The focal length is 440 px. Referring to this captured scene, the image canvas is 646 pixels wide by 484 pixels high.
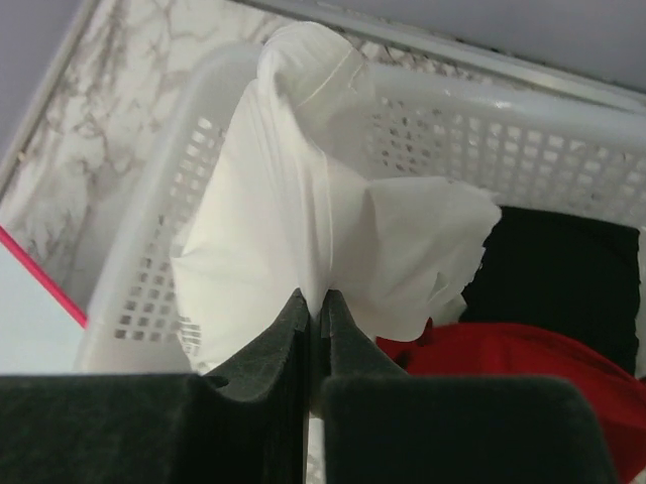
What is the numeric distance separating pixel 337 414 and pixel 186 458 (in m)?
0.012

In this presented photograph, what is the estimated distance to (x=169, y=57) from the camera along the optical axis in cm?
44.7

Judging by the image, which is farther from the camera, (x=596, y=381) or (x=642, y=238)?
(x=642, y=238)

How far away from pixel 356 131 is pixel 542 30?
0.251 metres

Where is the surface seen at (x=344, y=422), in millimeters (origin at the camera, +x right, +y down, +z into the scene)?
(2, 14, 33)

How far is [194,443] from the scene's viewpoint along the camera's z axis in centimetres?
3.4

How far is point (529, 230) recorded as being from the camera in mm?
272

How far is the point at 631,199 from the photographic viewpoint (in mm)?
226

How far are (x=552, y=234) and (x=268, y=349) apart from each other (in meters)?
0.233

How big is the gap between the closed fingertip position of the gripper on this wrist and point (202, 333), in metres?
0.079

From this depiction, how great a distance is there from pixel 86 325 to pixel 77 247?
7.66 inches

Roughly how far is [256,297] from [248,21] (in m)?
0.338

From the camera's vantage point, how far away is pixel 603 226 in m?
0.253

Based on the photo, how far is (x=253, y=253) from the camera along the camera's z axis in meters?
0.170

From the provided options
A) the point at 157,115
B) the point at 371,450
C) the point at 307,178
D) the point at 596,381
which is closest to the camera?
the point at 371,450

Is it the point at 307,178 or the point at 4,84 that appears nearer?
the point at 307,178

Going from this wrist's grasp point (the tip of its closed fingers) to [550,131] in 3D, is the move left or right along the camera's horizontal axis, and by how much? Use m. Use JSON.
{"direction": "right", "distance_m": 0.113}

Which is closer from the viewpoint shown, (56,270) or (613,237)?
(613,237)

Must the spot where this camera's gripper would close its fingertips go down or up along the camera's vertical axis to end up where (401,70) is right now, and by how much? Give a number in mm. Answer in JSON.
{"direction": "up", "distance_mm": 112}

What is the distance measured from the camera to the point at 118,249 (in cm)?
29.0

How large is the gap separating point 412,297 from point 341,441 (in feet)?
0.419

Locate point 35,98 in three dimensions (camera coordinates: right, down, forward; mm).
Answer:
(-336, -169, 521)

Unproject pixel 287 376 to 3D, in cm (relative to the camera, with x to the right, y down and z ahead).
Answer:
(-0.6, 2.4, 7.9)

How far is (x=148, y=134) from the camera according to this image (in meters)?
0.440

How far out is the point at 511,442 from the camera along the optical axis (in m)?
0.030

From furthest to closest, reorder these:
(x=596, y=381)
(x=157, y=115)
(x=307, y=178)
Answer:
(x=157, y=115), (x=596, y=381), (x=307, y=178)

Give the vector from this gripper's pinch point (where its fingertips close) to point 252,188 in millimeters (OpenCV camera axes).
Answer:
(-24, -39, 12)
